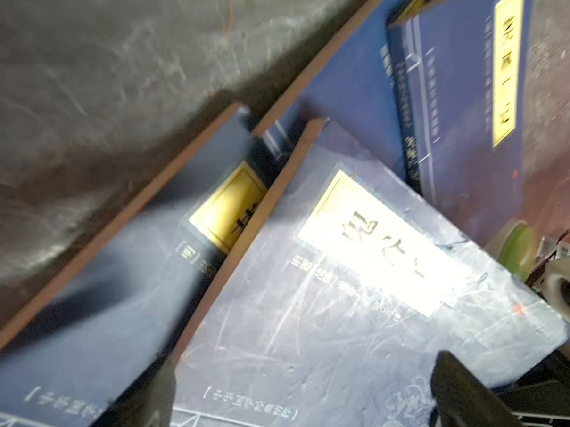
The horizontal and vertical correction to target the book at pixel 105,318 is 6.8 centimetres left and 0.3 centimetres up.
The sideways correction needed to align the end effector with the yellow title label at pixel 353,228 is 1.9 centimetres right.
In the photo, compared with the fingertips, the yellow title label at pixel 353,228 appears higher.
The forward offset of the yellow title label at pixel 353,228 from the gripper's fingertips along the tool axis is 4.2 centimetres.
